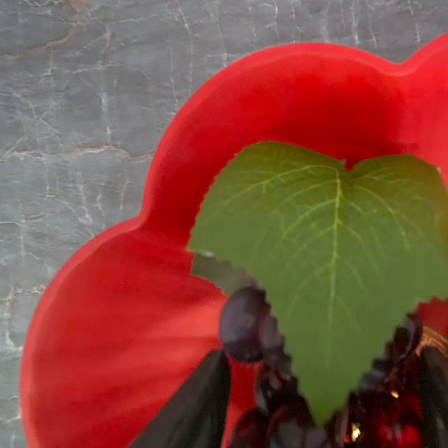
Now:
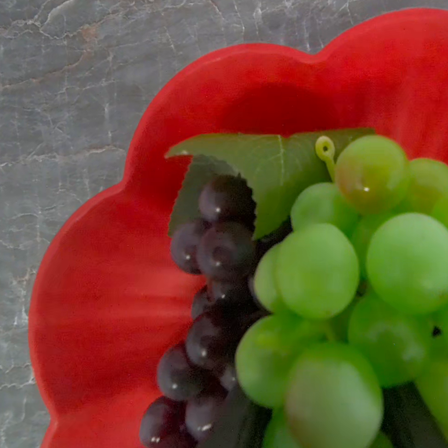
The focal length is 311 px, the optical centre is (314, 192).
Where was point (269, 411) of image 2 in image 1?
moved
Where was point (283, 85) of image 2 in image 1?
[348, 99]
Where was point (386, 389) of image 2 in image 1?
moved
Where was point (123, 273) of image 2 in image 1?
[136, 317]
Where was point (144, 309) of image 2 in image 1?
[160, 354]
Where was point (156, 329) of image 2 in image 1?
[174, 376]
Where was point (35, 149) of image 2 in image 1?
[15, 144]
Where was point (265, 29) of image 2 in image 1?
[304, 13]
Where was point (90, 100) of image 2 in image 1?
[83, 87]
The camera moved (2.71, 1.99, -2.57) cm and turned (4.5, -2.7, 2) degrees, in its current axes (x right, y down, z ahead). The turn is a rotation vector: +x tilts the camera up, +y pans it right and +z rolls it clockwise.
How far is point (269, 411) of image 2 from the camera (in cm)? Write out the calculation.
In image 1: it moved, so can't triangulate
Depth by eye ≈ 7.4 cm
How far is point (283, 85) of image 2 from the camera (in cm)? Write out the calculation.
In image 1: (348, 99)
Lens distortion: small, but non-square pixels can throw off triangulation
Depth by eye ≈ 12.4 cm
